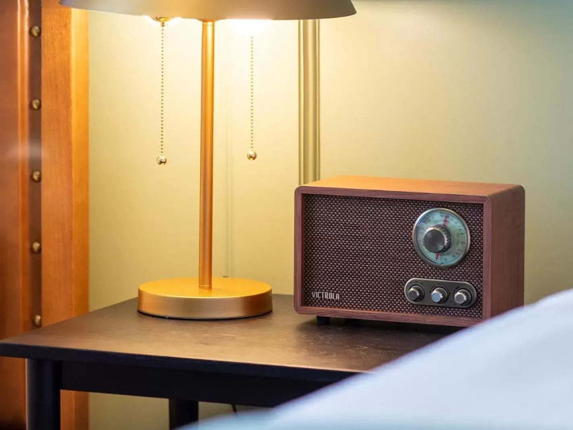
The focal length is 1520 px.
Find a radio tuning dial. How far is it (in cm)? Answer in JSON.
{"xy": [441, 237], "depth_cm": 164.5}
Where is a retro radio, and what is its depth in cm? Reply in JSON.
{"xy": [409, 249], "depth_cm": 166.9}
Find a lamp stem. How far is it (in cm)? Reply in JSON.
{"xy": [206, 154], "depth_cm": 178.1}
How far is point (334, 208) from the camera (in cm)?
169.3
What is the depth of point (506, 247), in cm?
168.7
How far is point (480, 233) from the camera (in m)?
1.647
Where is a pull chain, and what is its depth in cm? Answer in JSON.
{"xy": [162, 65], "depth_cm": 194.3}
